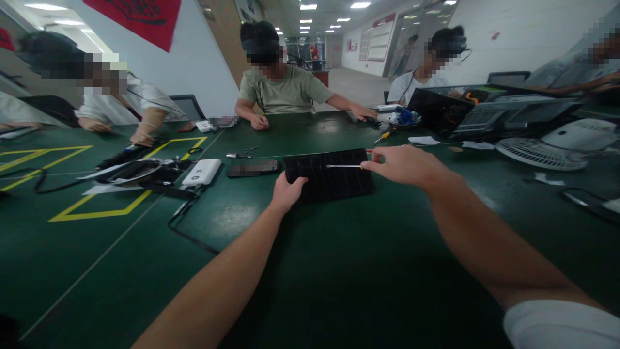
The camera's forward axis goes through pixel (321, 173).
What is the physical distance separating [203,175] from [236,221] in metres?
0.251

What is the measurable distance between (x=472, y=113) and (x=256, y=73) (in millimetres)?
1268

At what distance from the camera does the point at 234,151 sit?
0.642 meters

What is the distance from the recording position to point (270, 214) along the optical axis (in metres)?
0.307

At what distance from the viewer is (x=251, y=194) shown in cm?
44.5

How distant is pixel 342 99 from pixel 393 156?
2.890 feet

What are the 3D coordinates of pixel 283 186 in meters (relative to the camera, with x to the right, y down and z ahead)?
(-0.089, 0.040, 0.357)

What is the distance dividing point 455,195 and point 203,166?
657mm

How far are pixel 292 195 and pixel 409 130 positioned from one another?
0.760m

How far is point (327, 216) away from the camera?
14.20 inches

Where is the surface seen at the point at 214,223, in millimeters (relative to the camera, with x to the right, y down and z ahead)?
(-253, 159, 360)

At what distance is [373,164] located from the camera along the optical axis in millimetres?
289

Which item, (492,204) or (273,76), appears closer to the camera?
(492,204)

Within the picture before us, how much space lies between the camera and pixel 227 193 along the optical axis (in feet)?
1.484

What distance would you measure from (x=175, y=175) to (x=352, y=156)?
2.020ft

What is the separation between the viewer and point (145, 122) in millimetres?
794

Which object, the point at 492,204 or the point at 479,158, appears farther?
the point at 479,158

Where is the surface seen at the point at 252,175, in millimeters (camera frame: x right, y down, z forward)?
(-231, 10, 508)

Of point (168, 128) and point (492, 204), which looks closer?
point (492, 204)

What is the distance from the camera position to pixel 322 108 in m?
1.097

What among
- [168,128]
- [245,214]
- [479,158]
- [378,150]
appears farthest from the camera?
[168,128]

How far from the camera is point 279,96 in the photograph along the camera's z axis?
3.278 feet

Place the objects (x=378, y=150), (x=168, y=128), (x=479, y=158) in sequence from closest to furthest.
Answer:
(x=378, y=150), (x=479, y=158), (x=168, y=128)
